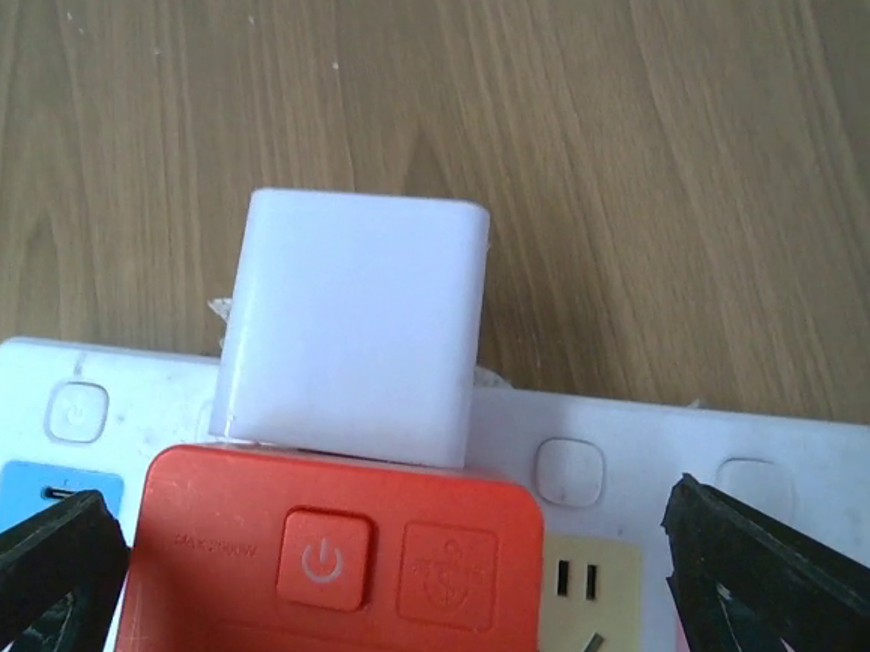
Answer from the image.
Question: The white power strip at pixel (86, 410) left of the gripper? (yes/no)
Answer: Yes.

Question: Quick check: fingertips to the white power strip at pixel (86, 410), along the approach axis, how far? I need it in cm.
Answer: The white power strip at pixel (86, 410): 5.4 cm.

